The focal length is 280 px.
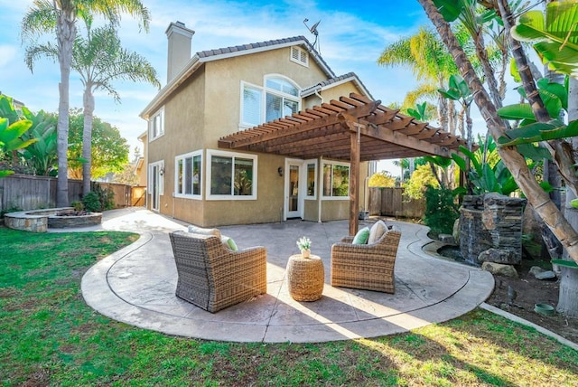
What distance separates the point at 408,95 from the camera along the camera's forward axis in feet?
58.7

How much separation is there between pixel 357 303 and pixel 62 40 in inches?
579

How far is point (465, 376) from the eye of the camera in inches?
91.7

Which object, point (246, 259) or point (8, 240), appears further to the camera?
point (8, 240)

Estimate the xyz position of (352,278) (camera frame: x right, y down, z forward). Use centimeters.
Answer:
(97, 129, 425)

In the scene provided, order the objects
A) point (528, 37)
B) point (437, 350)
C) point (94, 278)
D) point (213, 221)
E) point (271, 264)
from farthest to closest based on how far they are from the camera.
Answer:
1. point (213, 221)
2. point (271, 264)
3. point (94, 278)
4. point (437, 350)
5. point (528, 37)

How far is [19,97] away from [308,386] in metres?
23.1

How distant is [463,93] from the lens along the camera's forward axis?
8.55 meters

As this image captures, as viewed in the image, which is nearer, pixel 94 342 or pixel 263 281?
pixel 94 342

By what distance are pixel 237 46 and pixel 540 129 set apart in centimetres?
993

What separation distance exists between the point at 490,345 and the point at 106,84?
17055mm

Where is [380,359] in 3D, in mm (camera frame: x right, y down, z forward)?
(829, 1498, 2518)

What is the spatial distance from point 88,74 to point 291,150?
10911mm

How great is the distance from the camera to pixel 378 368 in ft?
7.83

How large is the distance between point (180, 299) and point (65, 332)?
1224mm

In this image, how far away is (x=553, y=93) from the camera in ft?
12.1

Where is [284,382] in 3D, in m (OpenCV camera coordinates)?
(-0.04, 1.50, 2.21)

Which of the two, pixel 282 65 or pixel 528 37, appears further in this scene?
pixel 282 65

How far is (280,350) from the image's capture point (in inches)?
104

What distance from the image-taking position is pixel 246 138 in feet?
30.4

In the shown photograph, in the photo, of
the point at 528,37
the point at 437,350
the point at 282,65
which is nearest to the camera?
the point at 528,37

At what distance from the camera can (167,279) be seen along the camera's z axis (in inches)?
179

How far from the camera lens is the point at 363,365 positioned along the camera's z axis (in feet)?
7.92
